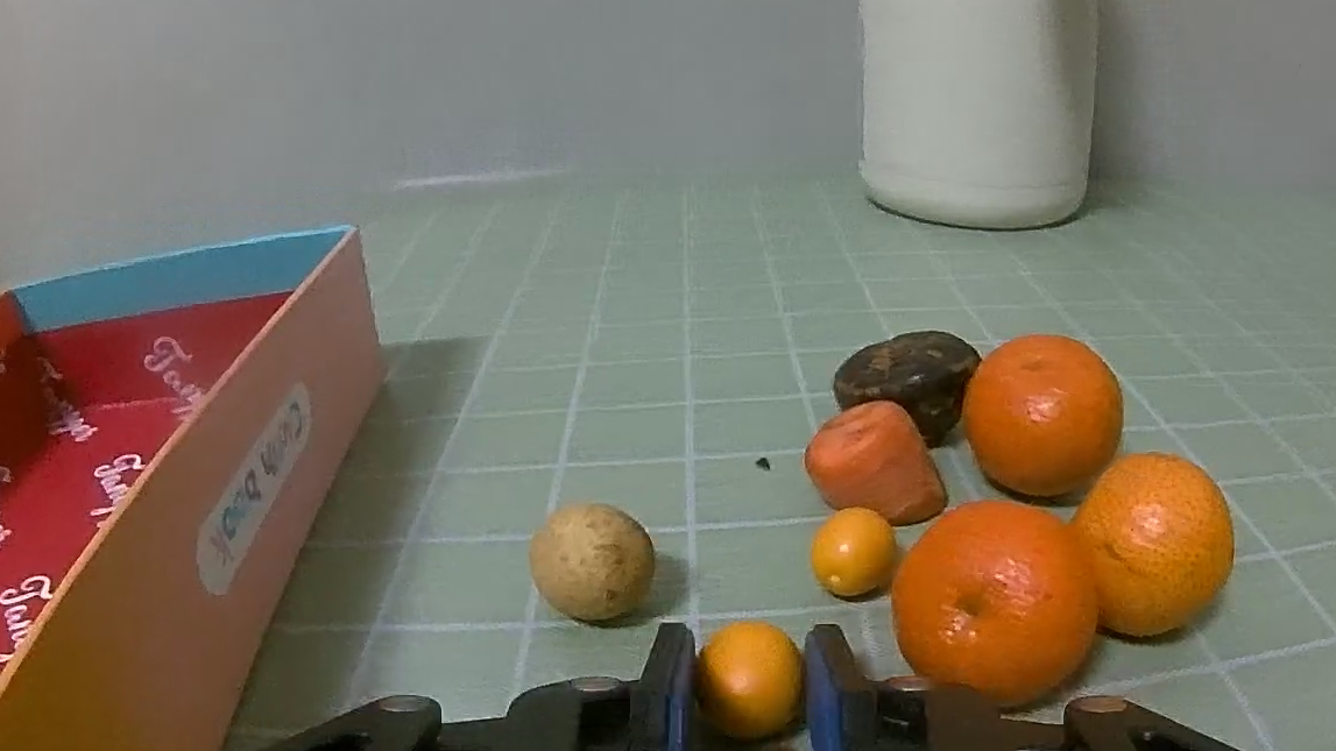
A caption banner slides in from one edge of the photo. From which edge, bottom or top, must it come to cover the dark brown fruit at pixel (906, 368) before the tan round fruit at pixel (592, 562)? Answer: top
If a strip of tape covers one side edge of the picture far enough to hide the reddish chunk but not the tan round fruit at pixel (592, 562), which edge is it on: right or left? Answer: right
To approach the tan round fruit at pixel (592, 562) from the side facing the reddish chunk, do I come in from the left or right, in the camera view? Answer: right
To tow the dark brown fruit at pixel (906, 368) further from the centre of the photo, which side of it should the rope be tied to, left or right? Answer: right
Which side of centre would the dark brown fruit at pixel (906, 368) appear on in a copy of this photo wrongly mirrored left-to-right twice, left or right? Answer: right
